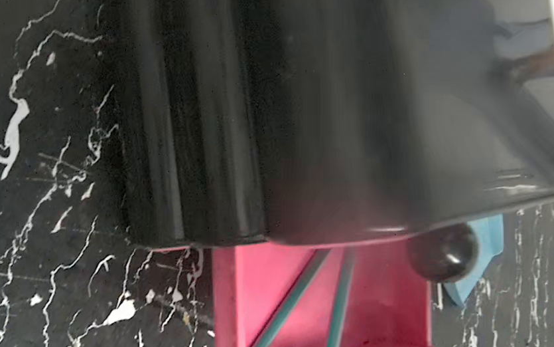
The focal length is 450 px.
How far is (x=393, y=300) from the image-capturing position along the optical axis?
0.32 meters

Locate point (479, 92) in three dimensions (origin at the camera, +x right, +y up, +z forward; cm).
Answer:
(7.8, 2.9, 20.3)

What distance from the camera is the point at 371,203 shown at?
161 mm

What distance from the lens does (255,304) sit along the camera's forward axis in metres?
0.24

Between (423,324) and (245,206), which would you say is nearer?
(245,206)

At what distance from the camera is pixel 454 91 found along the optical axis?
18.9cm

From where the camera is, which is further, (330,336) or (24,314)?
(330,336)

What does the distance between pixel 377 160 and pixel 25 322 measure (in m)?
0.20

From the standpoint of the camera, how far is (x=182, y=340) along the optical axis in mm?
292

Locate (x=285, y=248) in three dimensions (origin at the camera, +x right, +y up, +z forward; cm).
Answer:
(0.3, -4.1, 26.2)

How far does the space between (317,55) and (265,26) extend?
0.03 meters

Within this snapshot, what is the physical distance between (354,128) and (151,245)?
0.421 feet

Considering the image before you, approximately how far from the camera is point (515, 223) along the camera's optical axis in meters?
0.70

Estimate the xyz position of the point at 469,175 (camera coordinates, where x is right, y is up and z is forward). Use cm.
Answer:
(7.0, -0.2, 19.0)

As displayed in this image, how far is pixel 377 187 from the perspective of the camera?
0.533 feet

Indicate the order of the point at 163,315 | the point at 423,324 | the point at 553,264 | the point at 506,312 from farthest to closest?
the point at 553,264, the point at 506,312, the point at 423,324, the point at 163,315

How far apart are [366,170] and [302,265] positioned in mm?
124

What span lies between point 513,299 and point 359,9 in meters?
0.60

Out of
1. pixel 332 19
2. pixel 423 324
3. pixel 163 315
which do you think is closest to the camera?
pixel 332 19

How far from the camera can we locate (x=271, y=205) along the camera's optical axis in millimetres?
178

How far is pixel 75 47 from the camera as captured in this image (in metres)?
0.27

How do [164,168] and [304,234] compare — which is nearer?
[304,234]

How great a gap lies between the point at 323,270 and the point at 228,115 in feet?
0.42
